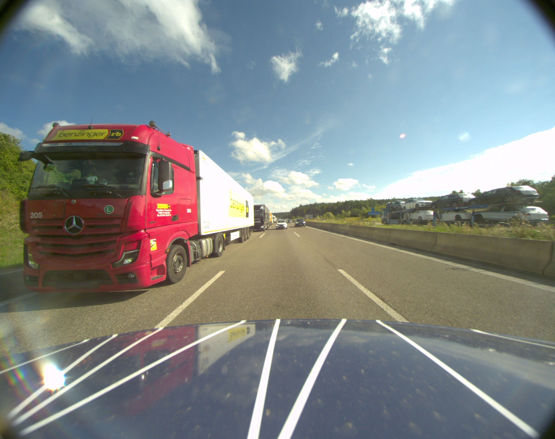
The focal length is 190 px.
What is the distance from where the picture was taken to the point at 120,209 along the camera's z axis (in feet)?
12.1

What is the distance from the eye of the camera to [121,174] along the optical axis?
17.6ft

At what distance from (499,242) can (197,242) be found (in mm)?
10232

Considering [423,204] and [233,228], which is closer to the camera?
[233,228]

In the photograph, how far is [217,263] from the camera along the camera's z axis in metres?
7.83

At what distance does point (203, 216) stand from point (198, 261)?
153 cm

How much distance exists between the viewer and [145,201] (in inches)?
157

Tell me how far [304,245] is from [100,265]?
986cm

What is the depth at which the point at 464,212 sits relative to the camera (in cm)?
1965

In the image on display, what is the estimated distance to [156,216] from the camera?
4.28 m

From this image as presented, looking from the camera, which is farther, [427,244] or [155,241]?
[427,244]

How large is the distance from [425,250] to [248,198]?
1245 centimetres

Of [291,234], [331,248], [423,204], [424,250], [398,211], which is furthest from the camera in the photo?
[398,211]

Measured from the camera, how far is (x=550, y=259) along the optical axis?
2286 mm

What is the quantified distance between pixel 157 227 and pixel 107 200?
0.98m

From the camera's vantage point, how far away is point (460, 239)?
729cm

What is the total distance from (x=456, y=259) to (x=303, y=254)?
227 inches

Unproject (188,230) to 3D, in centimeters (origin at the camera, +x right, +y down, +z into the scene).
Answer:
(-261, 26, 565)

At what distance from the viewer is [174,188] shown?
16.3 feet

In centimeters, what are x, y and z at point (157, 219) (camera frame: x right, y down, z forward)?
(-268, -4, 430)

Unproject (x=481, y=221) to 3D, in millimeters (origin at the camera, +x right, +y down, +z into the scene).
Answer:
(18398, 15, 17682)

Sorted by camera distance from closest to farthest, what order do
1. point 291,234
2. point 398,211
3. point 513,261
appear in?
point 513,261
point 291,234
point 398,211

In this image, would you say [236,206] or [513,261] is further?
[236,206]
